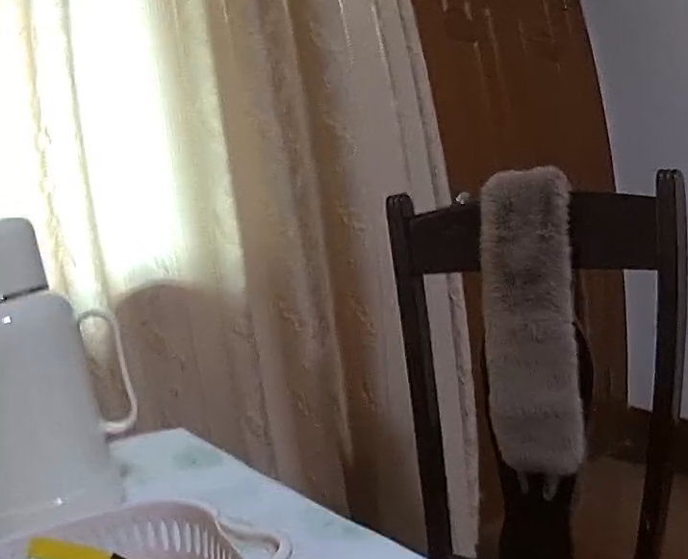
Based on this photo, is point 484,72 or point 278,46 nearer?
point 278,46

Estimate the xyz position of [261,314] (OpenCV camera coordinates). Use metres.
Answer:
(-0.157, 0.065, 1.124)

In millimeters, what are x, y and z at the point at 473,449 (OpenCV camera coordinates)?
(326, 410, 1401)

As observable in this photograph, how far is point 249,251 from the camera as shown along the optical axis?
1.112 m

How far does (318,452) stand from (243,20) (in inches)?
35.79

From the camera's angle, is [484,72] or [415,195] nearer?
[415,195]

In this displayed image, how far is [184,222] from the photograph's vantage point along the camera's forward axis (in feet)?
3.533

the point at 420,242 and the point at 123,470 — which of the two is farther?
the point at 420,242

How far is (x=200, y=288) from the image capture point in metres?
1.093

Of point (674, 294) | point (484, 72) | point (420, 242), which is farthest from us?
point (484, 72)

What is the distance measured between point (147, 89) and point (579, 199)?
75.7 cm

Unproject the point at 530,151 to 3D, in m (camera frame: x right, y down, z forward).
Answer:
(0.570, -0.417, 1.755)

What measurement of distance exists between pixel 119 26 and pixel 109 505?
2.932 feet

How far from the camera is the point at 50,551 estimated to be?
192 mm

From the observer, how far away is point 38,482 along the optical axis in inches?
14.75

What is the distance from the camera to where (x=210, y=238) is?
107.6 centimetres

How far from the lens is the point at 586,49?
1982 millimetres

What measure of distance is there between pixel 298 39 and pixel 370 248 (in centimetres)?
48.3

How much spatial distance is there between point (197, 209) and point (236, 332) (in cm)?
24.2

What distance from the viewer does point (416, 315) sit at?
824mm

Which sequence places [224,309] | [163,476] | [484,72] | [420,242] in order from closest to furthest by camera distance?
[163,476] < [420,242] < [224,309] < [484,72]

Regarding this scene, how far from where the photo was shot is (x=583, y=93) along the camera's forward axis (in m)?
1.953

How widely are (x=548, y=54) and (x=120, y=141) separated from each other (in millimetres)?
1471
